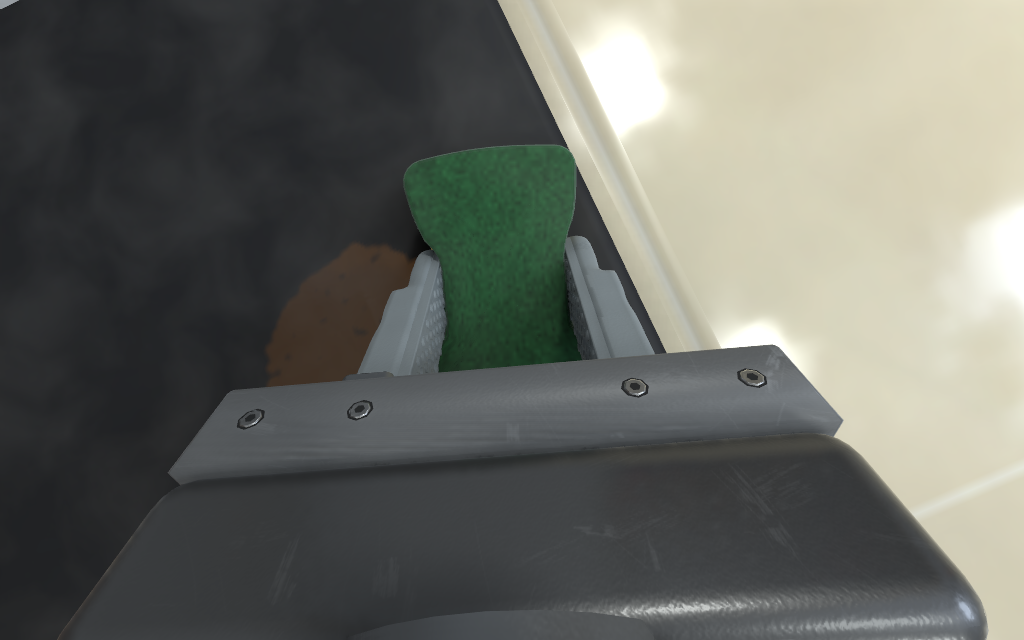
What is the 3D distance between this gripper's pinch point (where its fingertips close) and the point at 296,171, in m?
0.109

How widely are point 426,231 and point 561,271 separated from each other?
5.2cm

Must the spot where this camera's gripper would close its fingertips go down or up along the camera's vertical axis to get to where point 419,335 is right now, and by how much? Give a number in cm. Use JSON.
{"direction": "down", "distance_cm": 2.7}

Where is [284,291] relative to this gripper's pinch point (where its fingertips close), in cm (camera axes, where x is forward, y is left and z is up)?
(1.8, 10.1, -1.0)

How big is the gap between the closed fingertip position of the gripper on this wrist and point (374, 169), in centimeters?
7.8

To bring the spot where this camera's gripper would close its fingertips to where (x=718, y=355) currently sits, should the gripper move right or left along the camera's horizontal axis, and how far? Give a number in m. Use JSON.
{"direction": "right", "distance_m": 0.043}

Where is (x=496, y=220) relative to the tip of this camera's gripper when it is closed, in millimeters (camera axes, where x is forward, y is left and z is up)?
(-18, 3, 14)

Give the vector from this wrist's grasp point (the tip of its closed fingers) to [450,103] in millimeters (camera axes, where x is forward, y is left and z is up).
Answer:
(18, 25, 76)

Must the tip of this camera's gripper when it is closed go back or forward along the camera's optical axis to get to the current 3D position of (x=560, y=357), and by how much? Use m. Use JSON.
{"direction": "back", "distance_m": 0.020}

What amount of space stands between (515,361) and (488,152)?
0.077 m

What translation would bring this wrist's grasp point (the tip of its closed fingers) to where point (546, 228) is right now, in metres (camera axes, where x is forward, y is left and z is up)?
(-0.018, -0.016, 0.011)

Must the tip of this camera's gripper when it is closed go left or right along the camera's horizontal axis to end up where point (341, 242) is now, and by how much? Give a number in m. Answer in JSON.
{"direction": "left", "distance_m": 0.075}

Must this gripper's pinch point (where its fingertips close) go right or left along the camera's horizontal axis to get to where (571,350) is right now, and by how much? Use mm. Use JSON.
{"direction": "right", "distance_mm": 24}

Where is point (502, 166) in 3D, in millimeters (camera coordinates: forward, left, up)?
(145, 3, 56)

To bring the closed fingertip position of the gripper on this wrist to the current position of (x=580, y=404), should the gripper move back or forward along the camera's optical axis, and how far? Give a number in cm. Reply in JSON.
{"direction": "back", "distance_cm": 9.3}

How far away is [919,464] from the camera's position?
24.1 centimetres

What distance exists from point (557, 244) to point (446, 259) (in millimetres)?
41

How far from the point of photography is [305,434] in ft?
0.229

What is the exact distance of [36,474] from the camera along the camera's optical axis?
0.596 feet

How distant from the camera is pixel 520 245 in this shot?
144 millimetres
